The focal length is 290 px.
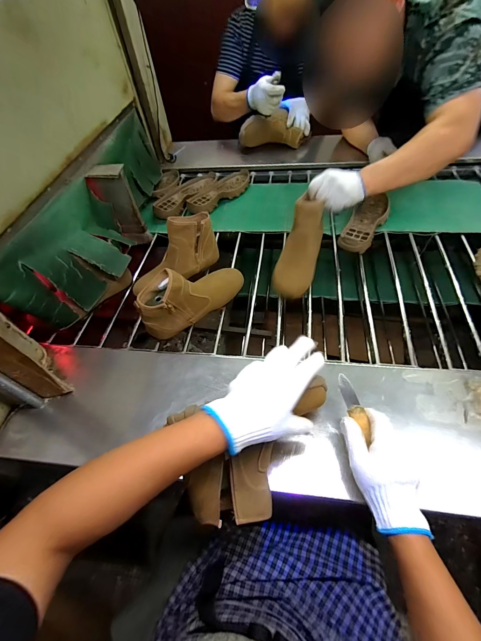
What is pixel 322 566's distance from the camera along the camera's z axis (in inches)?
18.92

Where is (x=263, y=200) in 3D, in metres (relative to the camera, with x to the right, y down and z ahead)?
(0.078, -0.411, 0.993)

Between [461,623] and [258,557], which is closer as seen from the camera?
[461,623]

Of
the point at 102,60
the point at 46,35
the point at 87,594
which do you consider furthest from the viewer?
the point at 87,594

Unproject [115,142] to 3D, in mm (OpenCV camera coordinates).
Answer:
(-364, -521, 846)

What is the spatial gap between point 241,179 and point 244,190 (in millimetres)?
54

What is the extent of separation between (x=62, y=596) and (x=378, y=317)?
1.33m

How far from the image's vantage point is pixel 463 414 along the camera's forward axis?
494 millimetres

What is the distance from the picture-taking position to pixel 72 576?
0.88m

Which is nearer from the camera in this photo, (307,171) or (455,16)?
(455,16)

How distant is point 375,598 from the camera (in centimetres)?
47.1

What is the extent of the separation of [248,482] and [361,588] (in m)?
0.28

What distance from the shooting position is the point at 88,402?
572 mm

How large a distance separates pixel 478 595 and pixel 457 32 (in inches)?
58.31

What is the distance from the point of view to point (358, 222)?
0.85 m

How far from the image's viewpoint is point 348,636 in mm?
428

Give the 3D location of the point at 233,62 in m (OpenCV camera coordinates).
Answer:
(-0.026, -1.009, 1.133)

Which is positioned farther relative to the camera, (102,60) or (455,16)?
(102,60)

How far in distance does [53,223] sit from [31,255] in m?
0.10

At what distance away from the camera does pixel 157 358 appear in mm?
613

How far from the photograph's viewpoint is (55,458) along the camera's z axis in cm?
50.8

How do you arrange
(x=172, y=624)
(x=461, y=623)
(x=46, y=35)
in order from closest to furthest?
(x=461, y=623), (x=172, y=624), (x=46, y=35)

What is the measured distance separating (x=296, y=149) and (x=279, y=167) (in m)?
0.12
